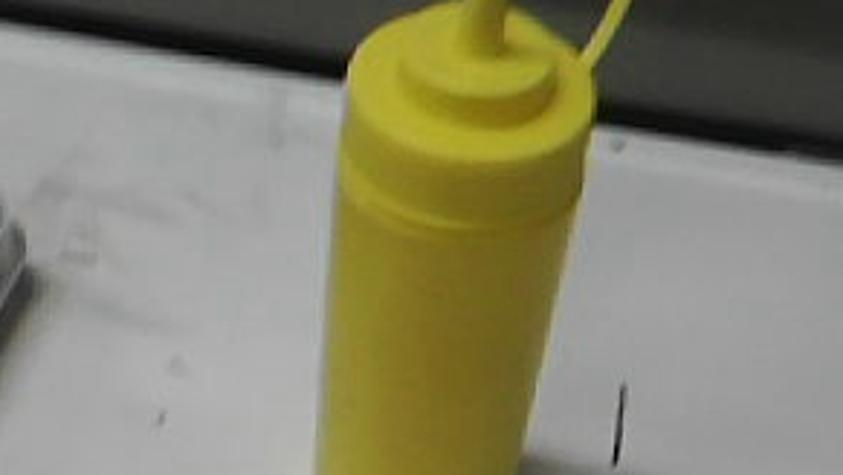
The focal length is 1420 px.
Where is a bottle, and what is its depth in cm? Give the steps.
Pixel: (467, 102)
Opposite edges: (346, 111), (583, 179)
Apparent size = √((583 - 346)² + (179 - 111)²) = 247 px
True size ≈ 5.9 cm
Distance = focal length · true size / apparent size = 1420 · 5.9 / 247 = 33.9 cm
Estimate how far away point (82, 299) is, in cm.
52.5
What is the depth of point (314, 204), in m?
0.570
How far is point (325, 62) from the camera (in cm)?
62.8
